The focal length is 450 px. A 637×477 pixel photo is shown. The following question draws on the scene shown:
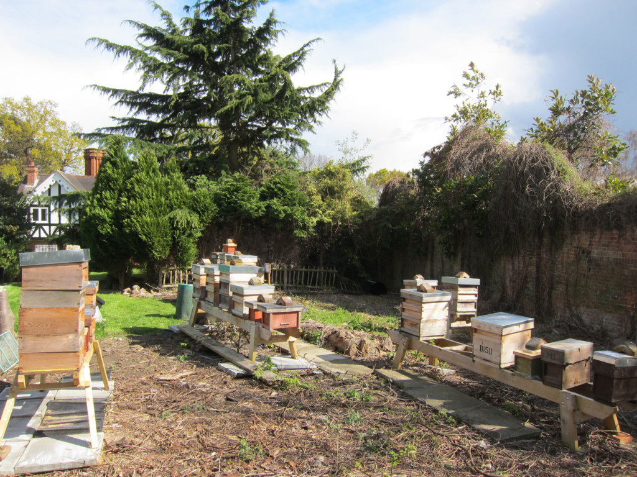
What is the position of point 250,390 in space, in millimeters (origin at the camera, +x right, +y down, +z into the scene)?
(-881, 1975, 5855)

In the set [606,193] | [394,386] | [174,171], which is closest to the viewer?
[394,386]

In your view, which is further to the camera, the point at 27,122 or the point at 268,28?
the point at 27,122

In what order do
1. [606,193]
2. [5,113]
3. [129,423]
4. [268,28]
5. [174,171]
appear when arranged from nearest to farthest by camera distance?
[129,423]
[606,193]
[174,171]
[268,28]
[5,113]

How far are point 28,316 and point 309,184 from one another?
14.3m

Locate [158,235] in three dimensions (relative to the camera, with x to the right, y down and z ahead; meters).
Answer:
(-5.19, -0.09, 14.72)

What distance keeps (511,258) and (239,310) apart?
314 inches

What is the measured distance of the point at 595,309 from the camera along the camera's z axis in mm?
9781

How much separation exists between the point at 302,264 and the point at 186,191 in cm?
519

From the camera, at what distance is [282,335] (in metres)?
6.71

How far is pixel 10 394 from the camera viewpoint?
414 cm

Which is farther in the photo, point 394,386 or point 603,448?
point 394,386

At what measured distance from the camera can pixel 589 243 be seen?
32.8ft

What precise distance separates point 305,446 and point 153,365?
11.7 ft

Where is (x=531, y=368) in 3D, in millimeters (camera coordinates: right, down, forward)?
(2185, 1337, 4645)

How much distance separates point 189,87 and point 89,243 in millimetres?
7870

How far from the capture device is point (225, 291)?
769 cm

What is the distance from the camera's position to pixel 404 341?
21.5ft

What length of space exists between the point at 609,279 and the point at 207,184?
42.4ft

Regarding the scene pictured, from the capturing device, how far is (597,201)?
983 cm

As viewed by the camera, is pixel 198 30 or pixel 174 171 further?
pixel 198 30

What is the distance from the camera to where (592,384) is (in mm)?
4438

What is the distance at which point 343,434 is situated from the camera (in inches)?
181
